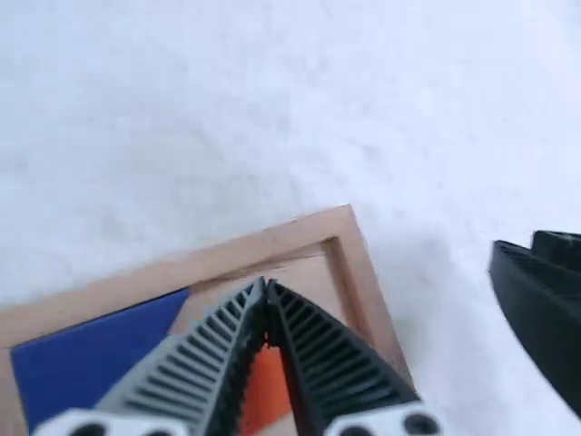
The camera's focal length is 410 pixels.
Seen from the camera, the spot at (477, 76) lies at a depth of 18.7 centimetres.
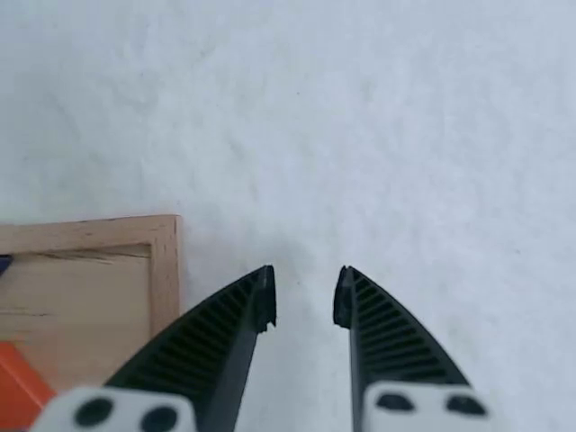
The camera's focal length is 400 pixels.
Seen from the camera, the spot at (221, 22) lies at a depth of 15.3 centimetres.
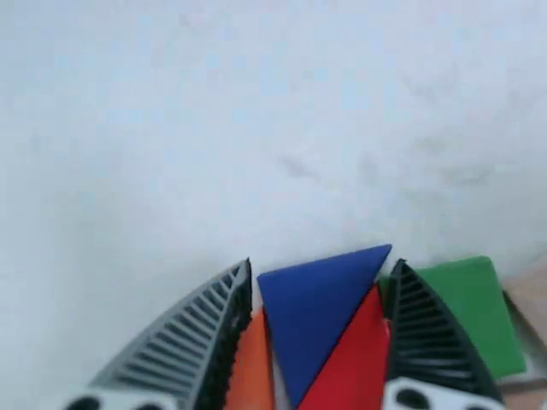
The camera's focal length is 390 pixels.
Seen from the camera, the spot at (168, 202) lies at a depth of 15.0 centimetres.
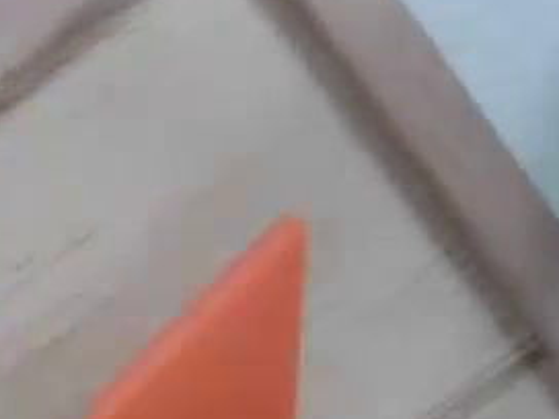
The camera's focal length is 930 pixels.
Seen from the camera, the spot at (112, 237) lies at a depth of 12.9 centimetres.
